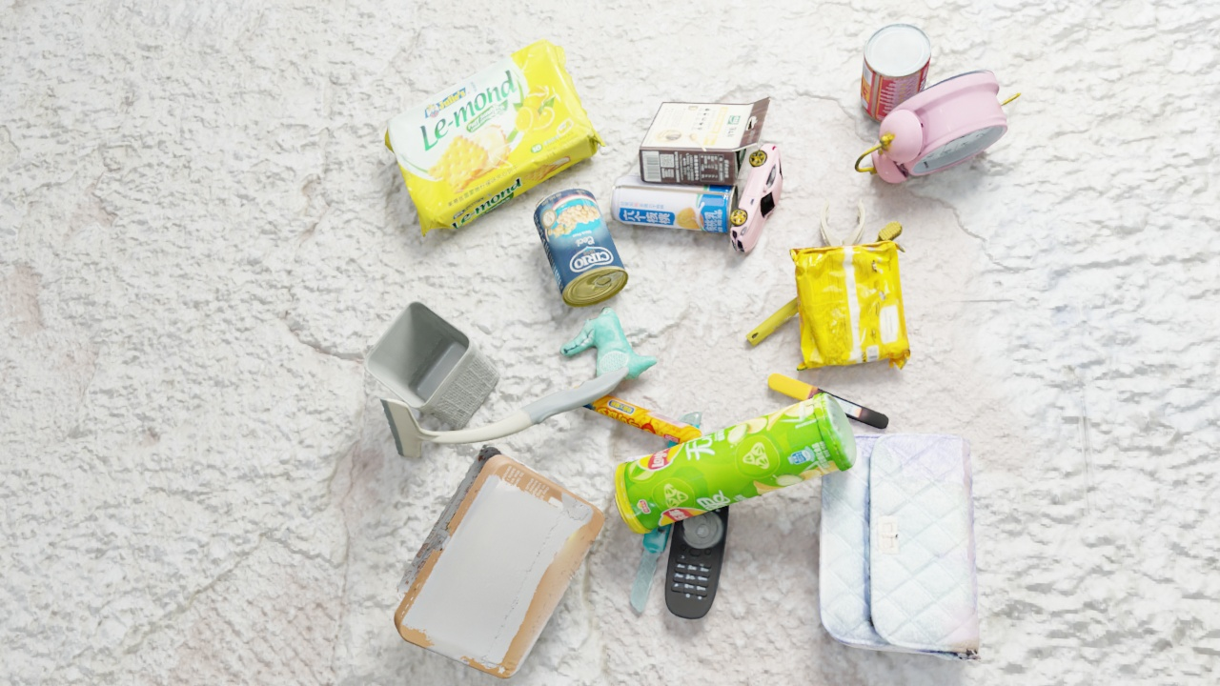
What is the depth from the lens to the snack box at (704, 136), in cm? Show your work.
Opposite edges: (642, 141), (758, 141)
Actual span parallel to the image plane ≈ 12.6 cm
Span in pixels = 758 - 642 = 116 px
Focal length ≈ 870 px
Depth = focal length · actual span / span in pixels = 870 · 12.6 / 116 = 94.5 cm
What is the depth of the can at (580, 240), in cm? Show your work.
Opposite edges: (559, 191), (601, 301)
Actual span parallel to the image plane ≈ 12.8 cm
Span in pixels = √((601 - 559)² + (301 - 191)²) = 118 px
Depth = focal length · actual span / span in pixels = 870 · 12.8 / 118 = 94.4 cm
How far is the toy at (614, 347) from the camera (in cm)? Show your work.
Opposite edges: (586, 322), (636, 377)
Actual span parallel to the image plane ≈ 8.0 cm
Span in pixels = √((636 - 586)² + (377 - 322)²) = 74 px
Depth = focal length · actual span / span in pixels = 870 · 8.0 / 74 = 94.1 cm
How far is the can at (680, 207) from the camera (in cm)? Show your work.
Opposite edges: (612, 196), (732, 210)
Actual span parallel to the image plane ≈ 13.3 cm
Span in pixels = √((732 - 612)² + (210 - 196)²) = 121 px
Depth = focal length · actual span / span in pixels = 870 · 13.3 / 121 = 95.6 cm
